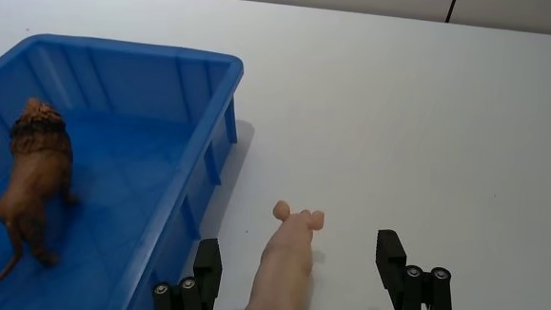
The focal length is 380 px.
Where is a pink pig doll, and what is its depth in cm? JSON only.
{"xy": [288, 256], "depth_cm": 20.0}
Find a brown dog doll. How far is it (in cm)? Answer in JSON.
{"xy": [32, 173], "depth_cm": 22.8}
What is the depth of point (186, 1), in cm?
51.1
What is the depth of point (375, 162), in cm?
31.2
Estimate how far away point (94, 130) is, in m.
0.326
